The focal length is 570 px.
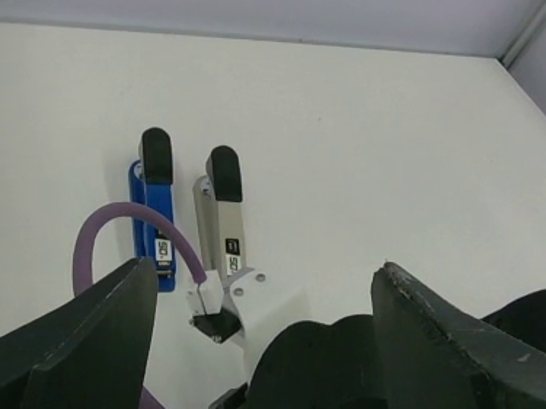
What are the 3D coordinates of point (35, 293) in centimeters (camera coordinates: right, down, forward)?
(-19.3, 7.2, 45.5)

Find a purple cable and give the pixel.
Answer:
(85, 253)

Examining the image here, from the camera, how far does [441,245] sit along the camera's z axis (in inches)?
25.59

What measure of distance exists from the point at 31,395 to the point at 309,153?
622 mm

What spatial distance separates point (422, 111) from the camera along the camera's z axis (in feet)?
2.712

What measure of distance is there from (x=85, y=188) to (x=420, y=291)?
1.547 feet

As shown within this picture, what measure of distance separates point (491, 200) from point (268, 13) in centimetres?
40.4

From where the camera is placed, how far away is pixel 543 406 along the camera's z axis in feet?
0.197

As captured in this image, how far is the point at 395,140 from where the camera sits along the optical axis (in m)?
0.757

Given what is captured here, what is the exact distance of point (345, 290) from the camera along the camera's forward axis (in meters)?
0.562

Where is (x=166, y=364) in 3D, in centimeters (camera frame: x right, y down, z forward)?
(-8.5, 12.8, 45.1)

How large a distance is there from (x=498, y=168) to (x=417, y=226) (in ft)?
0.701

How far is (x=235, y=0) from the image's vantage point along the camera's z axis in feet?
2.583

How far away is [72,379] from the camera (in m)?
0.087

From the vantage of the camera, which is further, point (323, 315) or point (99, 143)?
point (99, 143)

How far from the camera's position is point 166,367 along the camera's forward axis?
0.449 metres

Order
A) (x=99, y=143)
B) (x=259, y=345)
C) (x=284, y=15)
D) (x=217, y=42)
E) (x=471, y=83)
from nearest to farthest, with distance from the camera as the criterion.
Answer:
1. (x=259, y=345)
2. (x=99, y=143)
3. (x=217, y=42)
4. (x=284, y=15)
5. (x=471, y=83)

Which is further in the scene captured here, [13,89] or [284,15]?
[284,15]
